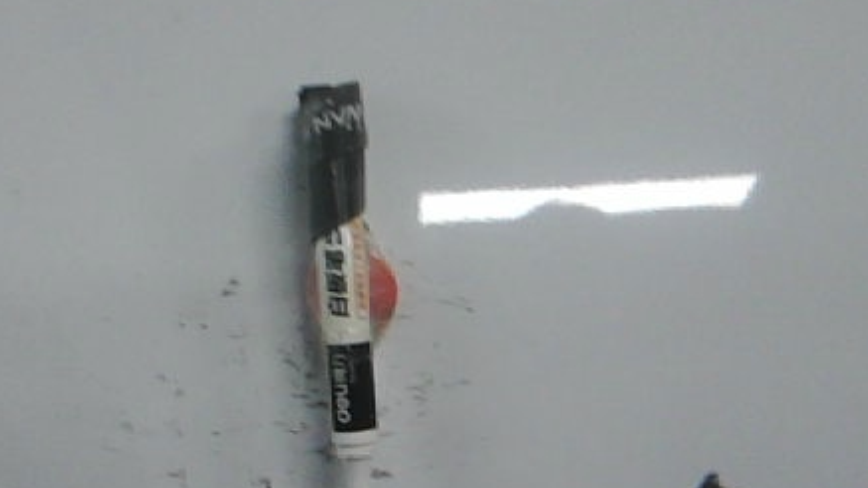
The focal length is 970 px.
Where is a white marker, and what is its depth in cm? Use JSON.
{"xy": [330, 110], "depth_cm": 29.2}
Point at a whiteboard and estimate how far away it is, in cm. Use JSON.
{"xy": [4, 239], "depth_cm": 32.5}
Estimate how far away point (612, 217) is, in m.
0.321
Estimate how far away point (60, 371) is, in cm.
32.8
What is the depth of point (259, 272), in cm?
32.4
